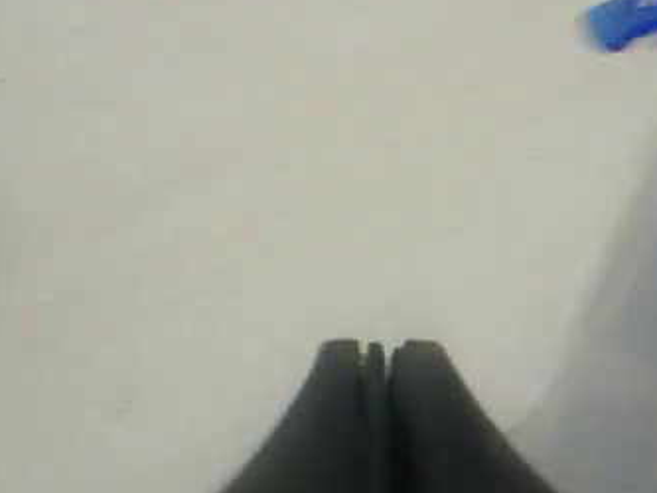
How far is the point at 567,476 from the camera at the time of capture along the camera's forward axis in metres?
0.302

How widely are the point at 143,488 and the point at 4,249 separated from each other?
104 millimetres

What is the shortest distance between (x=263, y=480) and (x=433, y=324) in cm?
26.4

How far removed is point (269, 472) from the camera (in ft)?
0.303

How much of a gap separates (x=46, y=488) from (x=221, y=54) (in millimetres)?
218

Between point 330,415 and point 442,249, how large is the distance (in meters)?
0.274

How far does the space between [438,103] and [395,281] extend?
0.113m

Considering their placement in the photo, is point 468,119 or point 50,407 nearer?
point 50,407

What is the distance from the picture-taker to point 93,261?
1.141ft

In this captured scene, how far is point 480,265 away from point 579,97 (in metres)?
0.132

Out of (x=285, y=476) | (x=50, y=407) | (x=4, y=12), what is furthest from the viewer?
(x=4, y=12)

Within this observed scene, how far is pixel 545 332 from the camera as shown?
0.355m

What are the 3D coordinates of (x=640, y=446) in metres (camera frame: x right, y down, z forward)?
(0.085, 0.055, 0.264)

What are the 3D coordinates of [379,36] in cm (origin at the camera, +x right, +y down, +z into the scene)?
(2.5, -10.2, 46.8)

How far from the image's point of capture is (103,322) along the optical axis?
0.331m

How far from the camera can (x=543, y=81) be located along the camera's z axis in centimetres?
46.4

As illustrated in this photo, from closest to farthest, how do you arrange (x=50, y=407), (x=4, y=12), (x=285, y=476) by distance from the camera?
(x=285, y=476) < (x=50, y=407) < (x=4, y=12)

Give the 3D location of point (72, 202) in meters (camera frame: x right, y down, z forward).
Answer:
(-0.094, -0.017, 0.365)

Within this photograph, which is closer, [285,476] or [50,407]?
[285,476]

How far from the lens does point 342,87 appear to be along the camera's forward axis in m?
0.435

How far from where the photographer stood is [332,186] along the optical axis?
0.391 metres

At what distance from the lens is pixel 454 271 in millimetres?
369
